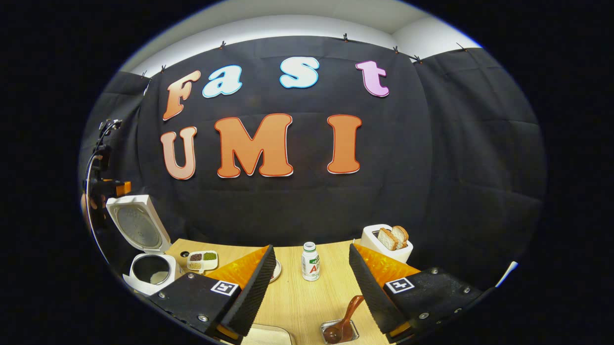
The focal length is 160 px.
> What is the direct line distance between the spot at (343, 183) and the spot at (232, 217), in inches?
23.3 in.
> dist the spot at (267, 144) to the spot at (394, 169), in inches?
25.0 in.
> what is distance of the spot at (332, 258) to the camera
[inches]
22.7 in.
> Depth of the spot at (215, 162) from the viewer, in inches?
25.9 in.
> If I drew a straight line from the spot at (215, 162) to the spot at (332, 258), how long would it be, in inches?
28.5 in.
> 50 in: is the spot at (232, 217) farther than that from the camera?
Nope.
> How far is the spot at (267, 144) from me, looking through this camera, in inches?
26.1 in.
